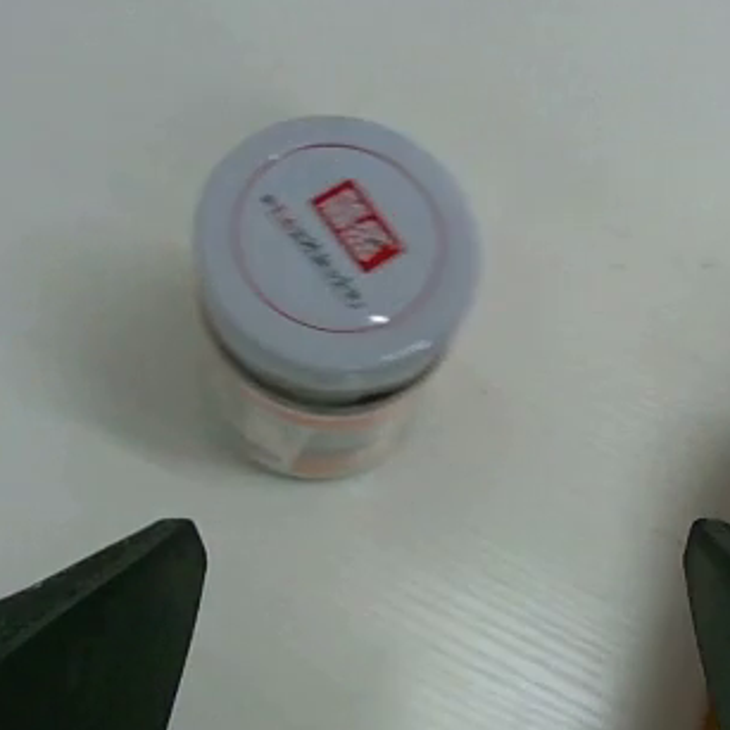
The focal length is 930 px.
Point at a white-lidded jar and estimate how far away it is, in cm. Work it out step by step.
Location: (336, 234)
Endpoints: (204, 310), (475, 280)
Apparent size = sqrt((475 - 204)^2 + (310 - 280)^2) = 273 px
Physical size: about 5.8 cm
Depth = focal length * physical size / apparent size = 930 * 5.8 / 273 = 19.8 cm
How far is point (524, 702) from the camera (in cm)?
27.4
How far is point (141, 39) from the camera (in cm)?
30.7
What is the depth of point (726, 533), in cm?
13.5
